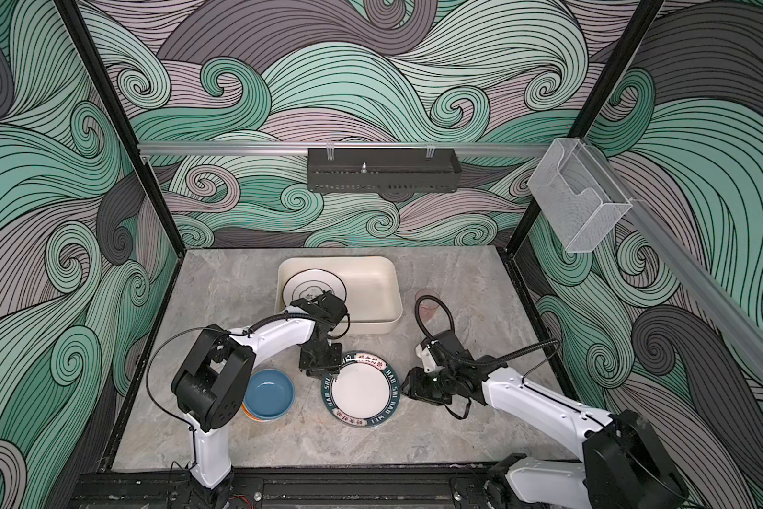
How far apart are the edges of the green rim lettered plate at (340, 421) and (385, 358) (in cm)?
20.1
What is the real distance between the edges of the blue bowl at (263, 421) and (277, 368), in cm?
12.0
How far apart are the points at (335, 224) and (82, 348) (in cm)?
80.0
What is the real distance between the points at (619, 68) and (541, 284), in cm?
60.0
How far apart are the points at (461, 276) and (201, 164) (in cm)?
90.2
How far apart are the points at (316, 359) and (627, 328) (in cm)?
72.5
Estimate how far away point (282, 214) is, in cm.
118.9
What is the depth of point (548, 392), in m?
0.529
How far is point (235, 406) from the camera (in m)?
0.523
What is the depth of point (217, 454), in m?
0.598
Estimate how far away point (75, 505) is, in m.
0.736
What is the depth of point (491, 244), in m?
1.280
